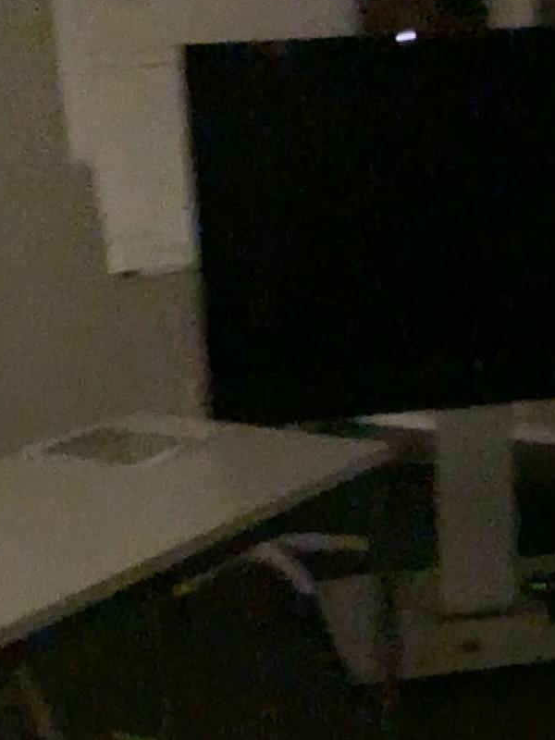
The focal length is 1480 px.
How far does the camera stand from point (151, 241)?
3.70 meters

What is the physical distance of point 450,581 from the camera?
3.81 metres

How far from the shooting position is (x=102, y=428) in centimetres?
281

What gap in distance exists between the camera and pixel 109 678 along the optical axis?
3.42 m
